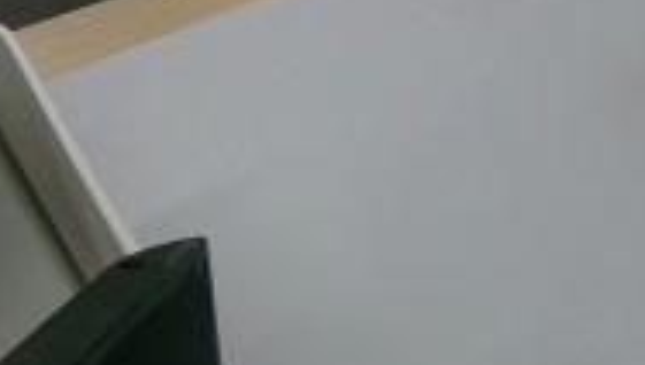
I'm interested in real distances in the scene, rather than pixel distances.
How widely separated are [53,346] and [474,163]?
26.4 centimetres

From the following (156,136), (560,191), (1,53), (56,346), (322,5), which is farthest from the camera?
(322,5)

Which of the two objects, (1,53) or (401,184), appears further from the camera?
(401,184)

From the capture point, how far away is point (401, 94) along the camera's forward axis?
1.197 ft

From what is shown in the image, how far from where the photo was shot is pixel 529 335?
0.823ft

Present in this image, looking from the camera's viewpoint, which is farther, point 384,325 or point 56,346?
point 384,325

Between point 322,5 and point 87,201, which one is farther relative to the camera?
point 322,5

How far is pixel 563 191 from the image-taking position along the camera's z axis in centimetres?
30.3

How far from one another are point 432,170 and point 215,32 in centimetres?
16.2

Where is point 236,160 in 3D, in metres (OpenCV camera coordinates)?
(-0.036, -0.009, 0.338)

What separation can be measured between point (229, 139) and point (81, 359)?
0.918ft

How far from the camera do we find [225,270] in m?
0.290

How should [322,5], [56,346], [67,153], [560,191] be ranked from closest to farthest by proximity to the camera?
[56,346]
[67,153]
[560,191]
[322,5]

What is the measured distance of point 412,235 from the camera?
11.53 inches

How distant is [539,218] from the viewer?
293 mm

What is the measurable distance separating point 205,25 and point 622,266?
0.263 meters

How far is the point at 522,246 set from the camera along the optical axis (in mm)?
283

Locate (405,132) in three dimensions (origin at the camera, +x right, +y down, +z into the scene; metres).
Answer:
(0.039, -0.023, 0.343)

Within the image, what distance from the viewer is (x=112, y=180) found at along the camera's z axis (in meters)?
0.335

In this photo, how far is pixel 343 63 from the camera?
38.9cm

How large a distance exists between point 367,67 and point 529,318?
174 millimetres

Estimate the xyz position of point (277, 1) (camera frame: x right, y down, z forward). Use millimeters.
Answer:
(-23, -102, 442)

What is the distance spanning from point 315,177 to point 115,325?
24.6 centimetres
